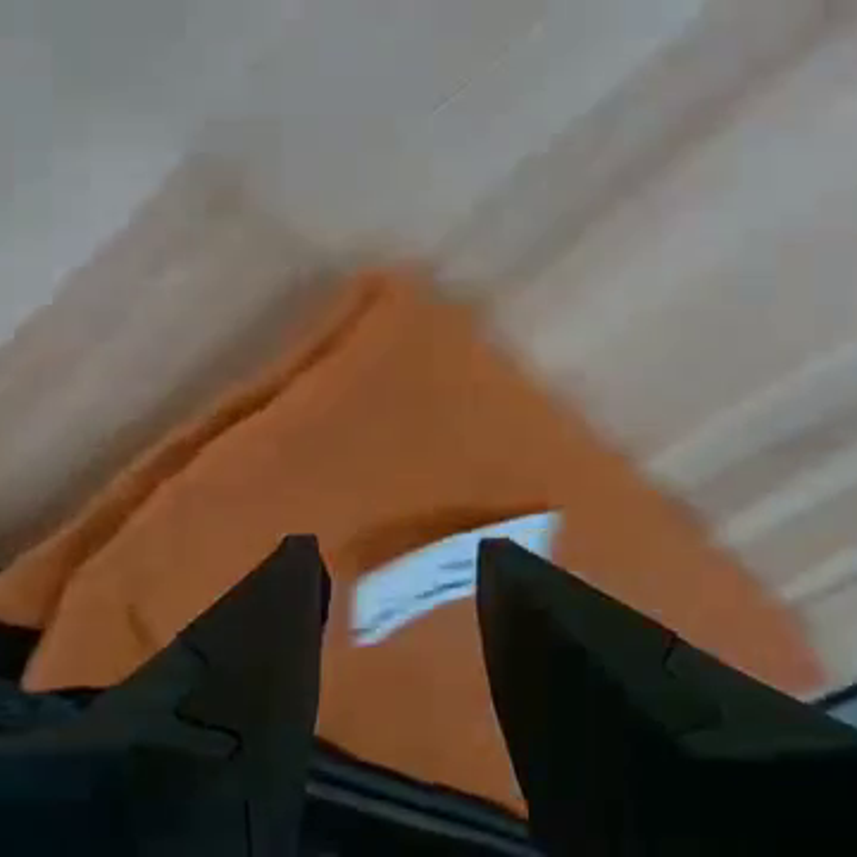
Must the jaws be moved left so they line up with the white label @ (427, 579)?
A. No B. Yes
A
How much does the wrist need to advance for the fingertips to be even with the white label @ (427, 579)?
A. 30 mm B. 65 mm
B
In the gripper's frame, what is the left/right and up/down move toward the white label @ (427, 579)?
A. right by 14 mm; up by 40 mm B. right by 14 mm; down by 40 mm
B
